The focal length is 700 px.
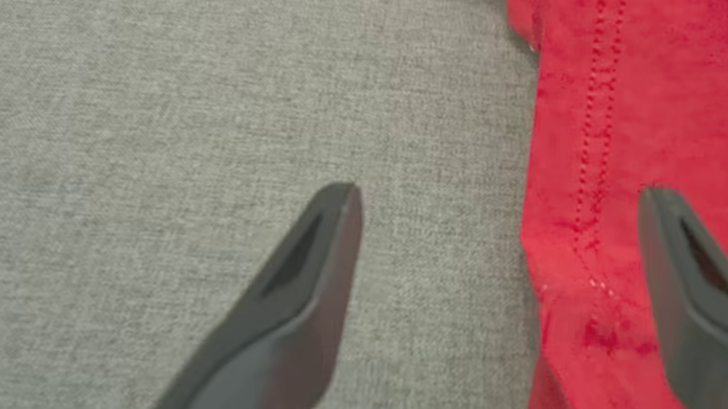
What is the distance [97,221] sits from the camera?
172 millimetres

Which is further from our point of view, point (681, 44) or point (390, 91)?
point (390, 91)

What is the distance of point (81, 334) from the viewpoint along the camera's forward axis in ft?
0.512

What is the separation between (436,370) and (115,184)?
3.56 inches

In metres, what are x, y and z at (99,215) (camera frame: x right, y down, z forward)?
(-0.061, 0.002, 0.173)

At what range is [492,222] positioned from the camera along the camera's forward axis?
0.169 meters

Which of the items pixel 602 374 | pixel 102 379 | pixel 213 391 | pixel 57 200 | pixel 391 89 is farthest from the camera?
pixel 391 89

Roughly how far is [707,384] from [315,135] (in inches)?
5.06

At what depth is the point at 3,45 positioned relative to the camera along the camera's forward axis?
0.211m

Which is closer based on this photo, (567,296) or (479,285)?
(567,296)

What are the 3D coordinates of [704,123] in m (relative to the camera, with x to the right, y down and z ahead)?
(0.079, -0.019, 0.149)

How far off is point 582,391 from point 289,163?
93mm

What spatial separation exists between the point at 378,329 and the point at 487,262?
0.100ft

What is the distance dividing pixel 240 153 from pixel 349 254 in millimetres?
93

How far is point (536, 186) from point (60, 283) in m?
0.107

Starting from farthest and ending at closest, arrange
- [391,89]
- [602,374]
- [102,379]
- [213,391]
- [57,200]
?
1. [391,89]
2. [57,200]
3. [102,379]
4. [602,374]
5. [213,391]

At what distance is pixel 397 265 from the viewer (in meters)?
0.163

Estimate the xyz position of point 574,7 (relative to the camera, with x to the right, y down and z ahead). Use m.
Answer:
(0.048, -0.045, 0.151)

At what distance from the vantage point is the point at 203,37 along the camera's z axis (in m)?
0.212

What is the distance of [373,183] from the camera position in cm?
17.7

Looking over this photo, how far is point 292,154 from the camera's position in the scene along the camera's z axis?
18.3 centimetres

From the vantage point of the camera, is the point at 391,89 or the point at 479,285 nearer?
the point at 479,285

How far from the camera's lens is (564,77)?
0.498 feet
